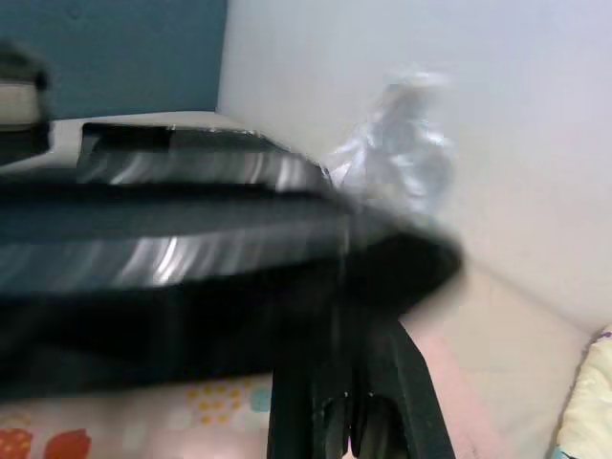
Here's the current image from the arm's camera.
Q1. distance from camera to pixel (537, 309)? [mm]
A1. 749

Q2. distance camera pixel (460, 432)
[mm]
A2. 398

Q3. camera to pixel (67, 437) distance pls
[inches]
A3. 12

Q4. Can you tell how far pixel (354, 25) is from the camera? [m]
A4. 0.85

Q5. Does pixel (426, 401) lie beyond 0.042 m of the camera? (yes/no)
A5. yes

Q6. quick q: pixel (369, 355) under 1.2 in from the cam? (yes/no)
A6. no

